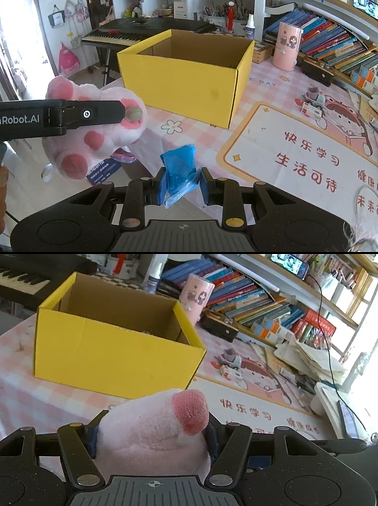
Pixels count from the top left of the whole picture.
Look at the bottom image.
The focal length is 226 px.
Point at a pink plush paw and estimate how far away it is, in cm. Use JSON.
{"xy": [154, 438], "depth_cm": 10.2}
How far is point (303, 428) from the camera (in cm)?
45.9
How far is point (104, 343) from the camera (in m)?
0.291
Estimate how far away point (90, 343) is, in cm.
29.0
